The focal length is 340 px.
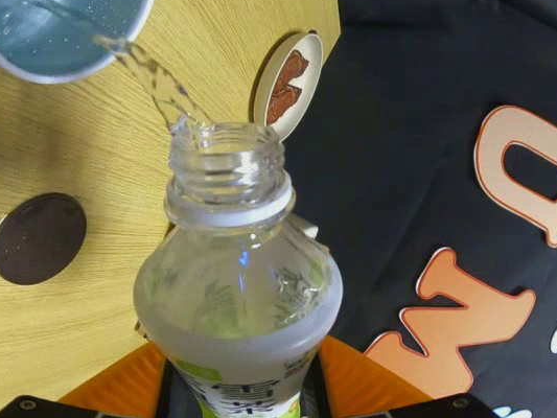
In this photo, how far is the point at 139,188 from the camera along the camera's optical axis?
1.114 ft

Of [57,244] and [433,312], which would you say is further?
[433,312]

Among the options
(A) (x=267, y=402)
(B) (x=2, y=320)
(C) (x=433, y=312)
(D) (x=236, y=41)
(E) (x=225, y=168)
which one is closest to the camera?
(E) (x=225, y=168)

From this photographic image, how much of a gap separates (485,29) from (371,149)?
0.492m

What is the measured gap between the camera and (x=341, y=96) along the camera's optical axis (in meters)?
0.676

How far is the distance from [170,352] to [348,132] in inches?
25.29

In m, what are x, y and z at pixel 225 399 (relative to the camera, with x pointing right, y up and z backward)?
(-0.017, -0.079, -0.105)

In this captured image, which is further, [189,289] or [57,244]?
[57,244]

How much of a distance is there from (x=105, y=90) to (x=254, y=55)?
9.27 inches

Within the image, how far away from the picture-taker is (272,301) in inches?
3.36

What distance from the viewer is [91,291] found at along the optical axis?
0.346 meters

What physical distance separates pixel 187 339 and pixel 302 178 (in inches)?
23.77

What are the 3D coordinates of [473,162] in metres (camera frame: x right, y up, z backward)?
(0.397, 0.100, -0.607)

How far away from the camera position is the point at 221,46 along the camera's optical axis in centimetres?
32.2

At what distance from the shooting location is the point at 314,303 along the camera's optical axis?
0.090 meters

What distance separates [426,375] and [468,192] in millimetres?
425

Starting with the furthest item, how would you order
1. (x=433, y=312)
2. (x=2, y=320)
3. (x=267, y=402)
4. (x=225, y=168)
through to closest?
(x=433, y=312) → (x=2, y=320) → (x=267, y=402) → (x=225, y=168)

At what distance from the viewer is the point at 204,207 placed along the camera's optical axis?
0.261ft

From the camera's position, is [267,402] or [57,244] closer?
[267,402]

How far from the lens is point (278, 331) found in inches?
3.28

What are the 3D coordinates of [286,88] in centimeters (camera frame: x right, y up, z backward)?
(1.6, 22.2, -52.1)

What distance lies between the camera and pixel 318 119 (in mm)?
680

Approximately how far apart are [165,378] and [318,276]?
0.223 ft
